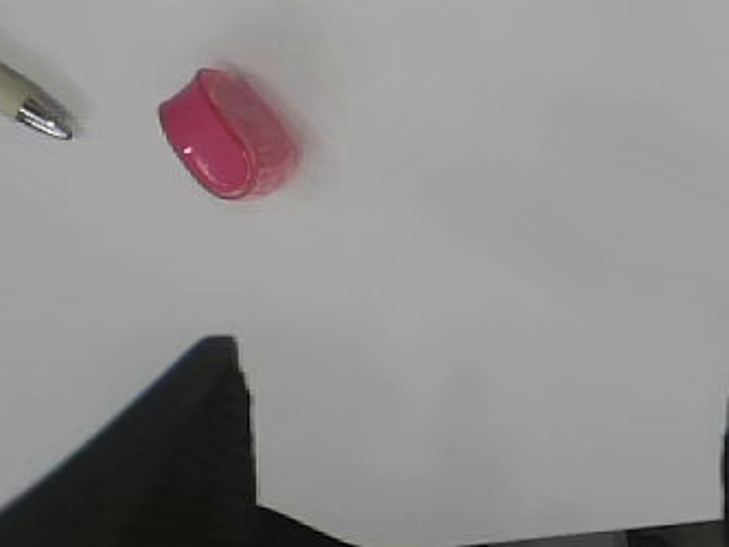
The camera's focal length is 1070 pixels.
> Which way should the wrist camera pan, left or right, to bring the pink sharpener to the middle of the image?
Left
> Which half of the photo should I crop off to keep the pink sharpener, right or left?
Right
